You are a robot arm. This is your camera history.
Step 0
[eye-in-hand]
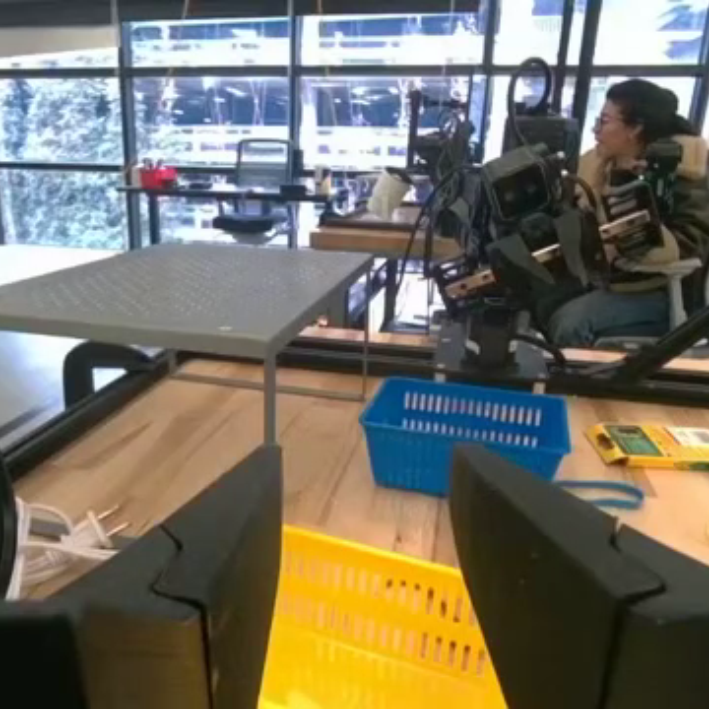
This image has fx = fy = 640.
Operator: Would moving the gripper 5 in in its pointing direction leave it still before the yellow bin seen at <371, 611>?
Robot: yes
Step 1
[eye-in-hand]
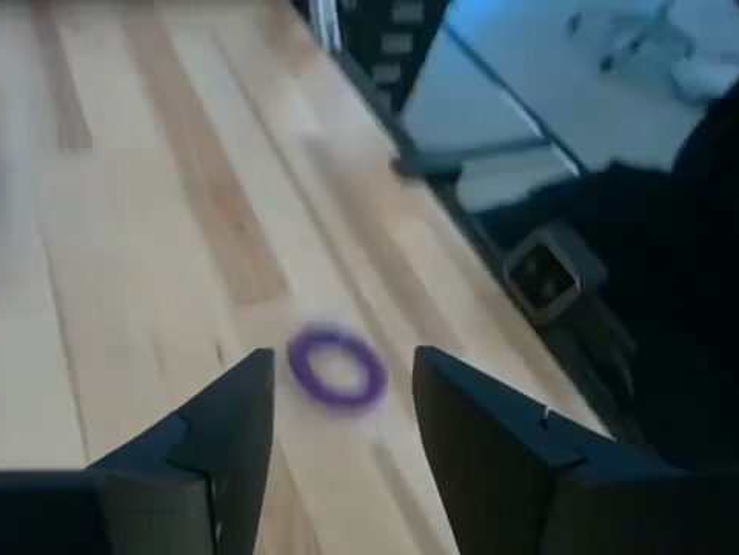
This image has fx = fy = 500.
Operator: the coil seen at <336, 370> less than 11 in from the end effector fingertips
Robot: yes
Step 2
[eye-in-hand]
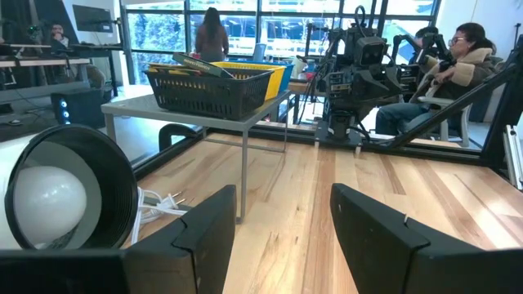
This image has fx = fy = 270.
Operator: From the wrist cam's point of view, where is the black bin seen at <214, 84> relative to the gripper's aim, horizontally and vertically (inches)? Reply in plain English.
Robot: For the TCP to aim directly at the black bin seen at <214, 84>, the required in-plane correction is 2.8 in left and 0.8 in up.
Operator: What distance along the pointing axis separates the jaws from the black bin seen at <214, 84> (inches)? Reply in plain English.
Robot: The approach depth from the fingertips to the black bin seen at <214, 84> is about 9.2 in.
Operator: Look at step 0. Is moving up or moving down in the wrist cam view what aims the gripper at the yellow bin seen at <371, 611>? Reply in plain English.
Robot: In the gripper's camera frame, the direction toward the yellow bin seen at <371, 611> is down.
